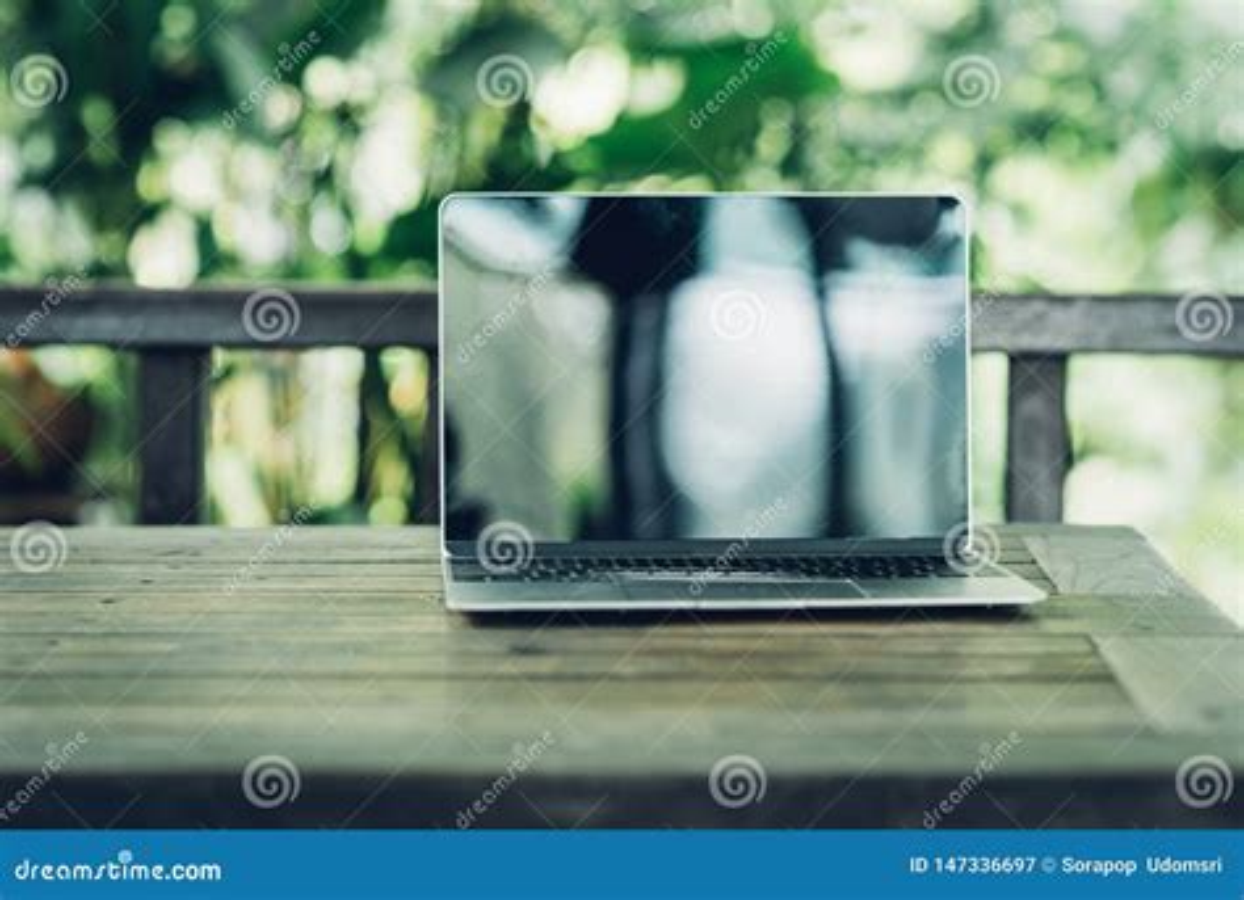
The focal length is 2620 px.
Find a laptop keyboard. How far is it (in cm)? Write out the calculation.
Location: (717, 568)
Opposite edges: (455, 573), (959, 573)
Size in pixels = 959 - 455 = 504 px
Actual size ≈ 28.1 cm
Depth = focal length * actual size / size in pixels = 2620 * 28.1 / 504 = 146.1 cm
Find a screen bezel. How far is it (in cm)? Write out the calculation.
Location: (699, 544)
Opposite edges: (436, 355), (967, 465)
Size in pixels = sqrt((967 - 436)^2 + (465 - 355)^2) = 542 px
Actual size ≈ 30.7 cm
Depth = focal length * actual size / size in pixels = 2620 * 30.7 / 542 = 148.4 cm
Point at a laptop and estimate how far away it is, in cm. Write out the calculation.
Location: (707, 405)
Opposite edges: (439, 373), (964, 426)
Size in pixels = sqrt((964 - 439)^2 + (426 - 373)^2) = 528 px
Actual size ≈ 30.0 cm
Depth = focal length * actual size / size in pixels = 2620 * 30.0 / 528 = 148.9 cm
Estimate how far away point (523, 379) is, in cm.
148.4
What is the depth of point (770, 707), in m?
1.206
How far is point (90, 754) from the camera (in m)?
1.145
